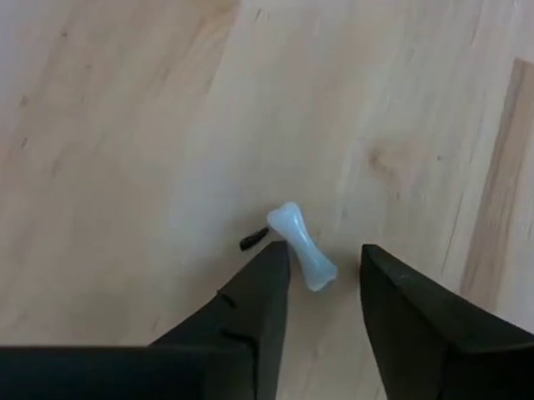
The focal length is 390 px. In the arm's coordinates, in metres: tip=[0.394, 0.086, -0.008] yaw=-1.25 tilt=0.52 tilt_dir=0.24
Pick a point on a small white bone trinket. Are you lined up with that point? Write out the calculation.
Small white bone trinket: at (299, 246)
Going straight down, the gripper lands at: (330, 267)
Offset right in the picture ~ -0.010 m
Offset up in the picture ~ 0.005 m
Picture right, in the arm's axes = (cos(yaw), sin(yaw)) = (cos(-1.25), sin(-1.25)) = (0.315, -0.949)
Picture up, in the arm's axes = (-sin(yaw), cos(yaw)) = (0.949, 0.315)
Move = offset right * picture right + offset up * picture up = -0.010 * (0.315, -0.949) + 0.005 * (0.949, 0.315) = (0.002, 0.011) m
Target = tip + move = (0.394, 0.086) + (0.002, 0.011) = (0.396, 0.097) m
Distance to move = sqrt(0.002**2 + 0.011**2) = 0.011 m
Lined up (within 0.02 m)? 0.011 < 0.02, so yes
